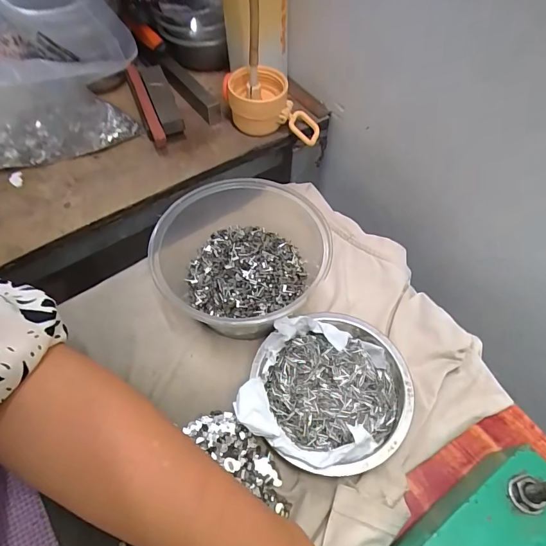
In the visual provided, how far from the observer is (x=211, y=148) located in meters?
0.42

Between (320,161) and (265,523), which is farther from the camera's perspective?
(320,161)

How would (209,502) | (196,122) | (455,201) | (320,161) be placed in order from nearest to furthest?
(209,502), (455,201), (196,122), (320,161)

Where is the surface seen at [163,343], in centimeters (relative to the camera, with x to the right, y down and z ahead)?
(-9.5, 6.2, 33.3)

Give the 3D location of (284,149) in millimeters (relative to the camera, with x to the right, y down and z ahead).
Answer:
(14, -149, 467)

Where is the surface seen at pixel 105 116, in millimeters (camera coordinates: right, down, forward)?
(-182, -170, 417)

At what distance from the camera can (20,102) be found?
411 mm

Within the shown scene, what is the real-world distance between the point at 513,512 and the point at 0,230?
0.46 m

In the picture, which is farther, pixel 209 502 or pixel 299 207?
pixel 299 207

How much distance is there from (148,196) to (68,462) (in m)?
0.25

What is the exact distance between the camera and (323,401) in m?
0.31

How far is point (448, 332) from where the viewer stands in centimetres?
32.3

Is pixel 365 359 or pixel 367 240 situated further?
pixel 367 240

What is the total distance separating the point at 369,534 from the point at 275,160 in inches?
15.77

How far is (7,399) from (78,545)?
12.5cm

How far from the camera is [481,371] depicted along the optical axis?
0.32 m

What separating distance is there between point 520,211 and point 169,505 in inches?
13.91

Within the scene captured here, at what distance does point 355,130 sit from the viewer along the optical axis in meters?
0.44

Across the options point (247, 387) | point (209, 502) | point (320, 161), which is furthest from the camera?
point (320, 161)

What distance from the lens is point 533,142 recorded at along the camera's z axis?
0.965ft

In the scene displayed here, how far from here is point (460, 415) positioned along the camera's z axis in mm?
304

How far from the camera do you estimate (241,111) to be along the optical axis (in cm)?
41.0

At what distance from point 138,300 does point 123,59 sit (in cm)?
22.0
